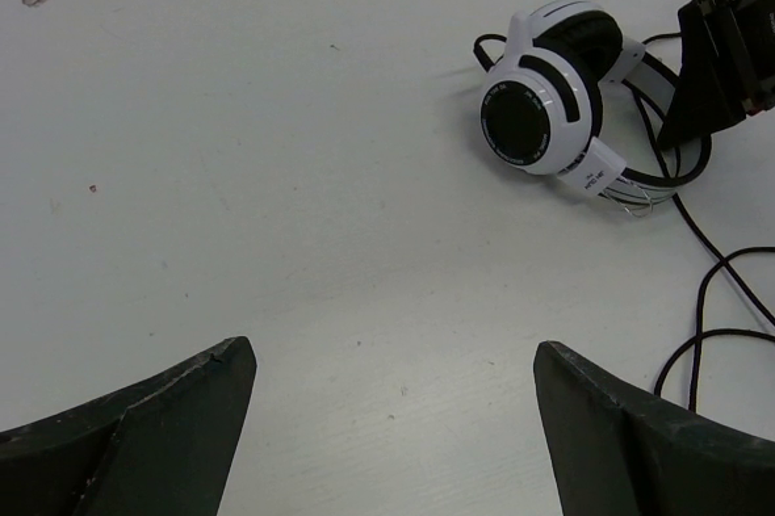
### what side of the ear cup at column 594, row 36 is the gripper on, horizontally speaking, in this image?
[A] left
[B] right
[A]

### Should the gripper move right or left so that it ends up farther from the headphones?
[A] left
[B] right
[A]

